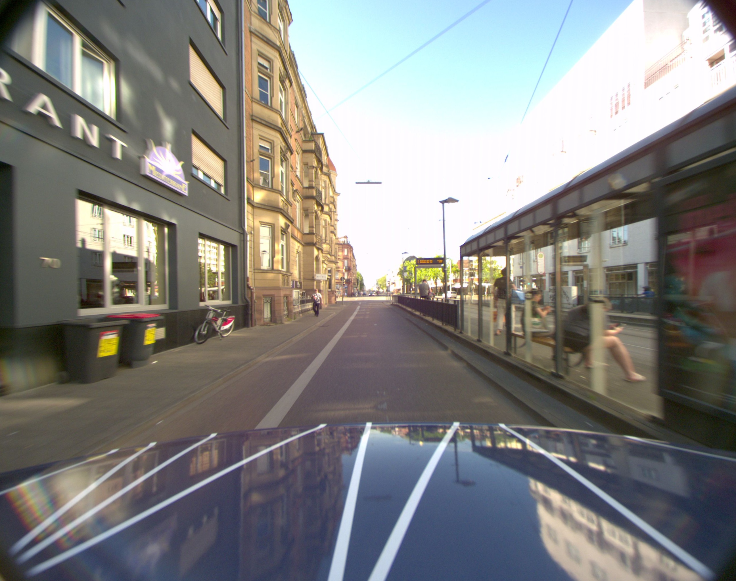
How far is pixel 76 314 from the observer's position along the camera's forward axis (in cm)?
482

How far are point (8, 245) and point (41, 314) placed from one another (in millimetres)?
1083

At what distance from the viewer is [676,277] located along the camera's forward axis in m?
2.08

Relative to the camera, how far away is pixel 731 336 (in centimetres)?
178

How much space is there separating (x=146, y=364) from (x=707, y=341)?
803 centimetres

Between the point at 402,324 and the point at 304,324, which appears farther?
the point at 304,324

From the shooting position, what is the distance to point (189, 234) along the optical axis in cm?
756

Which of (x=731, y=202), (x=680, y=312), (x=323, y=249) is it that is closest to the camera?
(x=731, y=202)

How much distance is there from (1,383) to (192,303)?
13.2 ft

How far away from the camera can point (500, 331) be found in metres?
6.73

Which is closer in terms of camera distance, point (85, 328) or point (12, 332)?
point (12, 332)

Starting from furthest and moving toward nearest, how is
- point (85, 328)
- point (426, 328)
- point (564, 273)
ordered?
point (426, 328), point (85, 328), point (564, 273)

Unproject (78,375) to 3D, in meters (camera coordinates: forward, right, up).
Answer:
(4.13, -4.66, -1.31)

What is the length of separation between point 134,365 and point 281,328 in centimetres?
653

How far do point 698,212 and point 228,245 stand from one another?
11066 millimetres

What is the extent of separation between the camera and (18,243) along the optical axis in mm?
3848

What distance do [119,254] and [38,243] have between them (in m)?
8.27

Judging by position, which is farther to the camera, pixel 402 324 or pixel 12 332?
pixel 402 324

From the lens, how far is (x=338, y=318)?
17371 millimetres

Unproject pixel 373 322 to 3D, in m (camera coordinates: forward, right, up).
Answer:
(13.61, 0.20, -1.51)

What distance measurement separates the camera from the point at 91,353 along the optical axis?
420 cm

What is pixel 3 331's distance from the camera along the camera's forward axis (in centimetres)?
373

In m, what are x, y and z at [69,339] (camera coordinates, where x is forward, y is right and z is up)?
(4.07, -4.72, -0.72)
